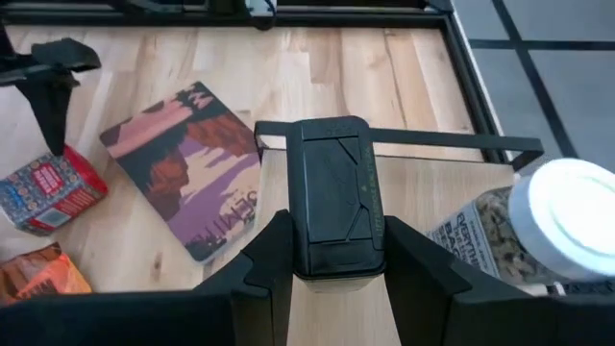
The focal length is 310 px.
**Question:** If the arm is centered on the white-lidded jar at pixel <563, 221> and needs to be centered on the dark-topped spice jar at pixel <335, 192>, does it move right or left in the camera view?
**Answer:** left

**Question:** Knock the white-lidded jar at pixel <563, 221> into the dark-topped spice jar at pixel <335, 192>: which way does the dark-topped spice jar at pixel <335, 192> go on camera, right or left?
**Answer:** left

